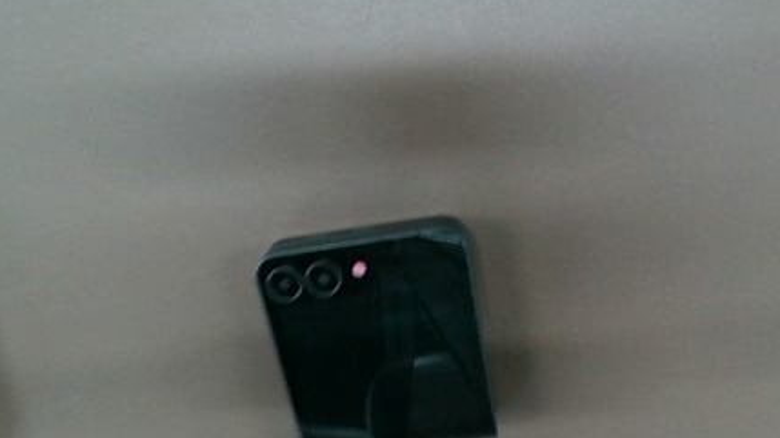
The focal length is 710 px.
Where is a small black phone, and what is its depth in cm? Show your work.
Location: (373, 317)
Edge pixels: (277, 350), (479, 324)
Size in the image = sqrt((479 - 277)**2 + (350 - 324)**2) = 204 px
Physical size ~ 6.6 cm
Depth = focal length * physical size / size in the image = 710 * 6.6 / 204 = 23.0 cm
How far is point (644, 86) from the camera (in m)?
0.22
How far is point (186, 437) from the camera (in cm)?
27.5
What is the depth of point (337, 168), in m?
0.23
